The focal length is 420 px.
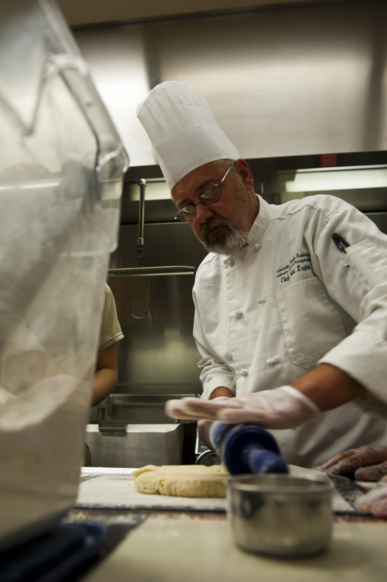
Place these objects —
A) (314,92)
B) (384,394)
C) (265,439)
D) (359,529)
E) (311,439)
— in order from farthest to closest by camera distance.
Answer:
(314,92), (311,439), (384,394), (265,439), (359,529)

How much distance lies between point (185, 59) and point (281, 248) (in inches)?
56.1

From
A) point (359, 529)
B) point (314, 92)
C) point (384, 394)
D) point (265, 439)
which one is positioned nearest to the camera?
point (359, 529)

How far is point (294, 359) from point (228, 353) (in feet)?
0.91

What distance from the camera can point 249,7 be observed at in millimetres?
2174

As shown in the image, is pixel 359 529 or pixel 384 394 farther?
pixel 384 394

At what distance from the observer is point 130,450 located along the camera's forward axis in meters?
1.83

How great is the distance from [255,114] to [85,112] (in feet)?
5.92

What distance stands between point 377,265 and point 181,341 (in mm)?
1710

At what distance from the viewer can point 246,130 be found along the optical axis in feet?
6.88

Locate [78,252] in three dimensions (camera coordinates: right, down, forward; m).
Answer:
(-0.14, -0.05, 0.52)

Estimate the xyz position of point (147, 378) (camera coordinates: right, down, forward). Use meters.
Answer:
(-0.28, 0.54, 2.61)

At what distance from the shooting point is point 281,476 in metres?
0.54

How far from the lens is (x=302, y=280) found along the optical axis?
1.27 m

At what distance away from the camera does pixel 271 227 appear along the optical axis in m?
1.43

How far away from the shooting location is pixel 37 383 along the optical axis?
19.2 inches

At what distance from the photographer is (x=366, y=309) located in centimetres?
99

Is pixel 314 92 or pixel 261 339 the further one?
pixel 314 92

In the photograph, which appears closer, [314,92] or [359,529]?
[359,529]

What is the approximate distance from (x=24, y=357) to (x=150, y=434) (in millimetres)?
1431

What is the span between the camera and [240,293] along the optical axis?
1.42m

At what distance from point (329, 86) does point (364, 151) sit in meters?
0.41

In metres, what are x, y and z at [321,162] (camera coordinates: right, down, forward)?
(0.61, -0.61, 2.00)
